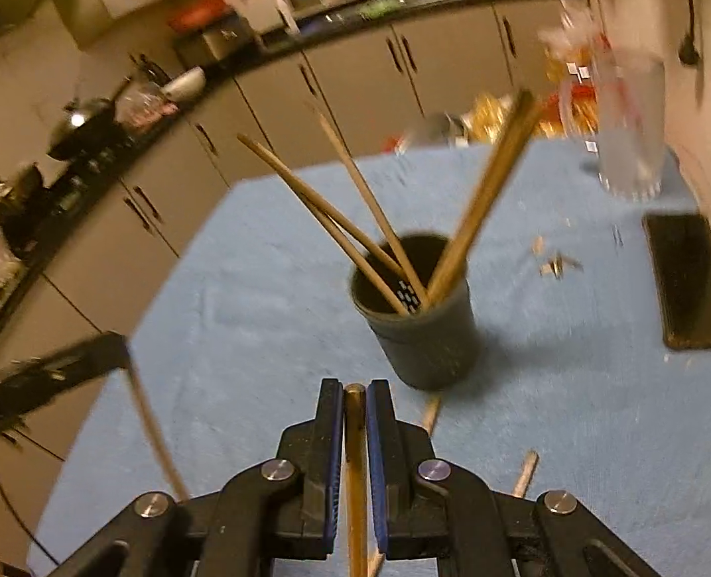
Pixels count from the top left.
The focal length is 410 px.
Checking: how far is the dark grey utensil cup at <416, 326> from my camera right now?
251 mm
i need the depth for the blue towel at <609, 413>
243 mm
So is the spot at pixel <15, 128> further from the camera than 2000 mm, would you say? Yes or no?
no
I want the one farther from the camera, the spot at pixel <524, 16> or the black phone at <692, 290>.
the spot at pixel <524, 16>
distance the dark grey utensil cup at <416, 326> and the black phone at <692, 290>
253 mm
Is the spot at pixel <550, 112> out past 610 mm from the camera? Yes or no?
yes
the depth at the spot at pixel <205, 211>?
1406 mm
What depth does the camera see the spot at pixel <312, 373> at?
363 mm
